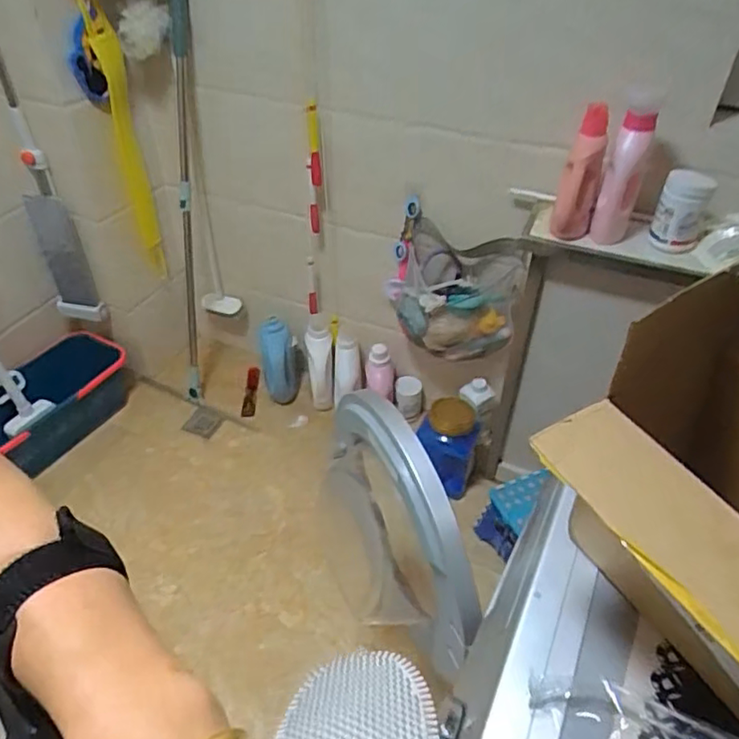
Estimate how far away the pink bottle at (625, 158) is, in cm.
110.2
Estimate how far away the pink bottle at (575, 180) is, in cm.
113.0
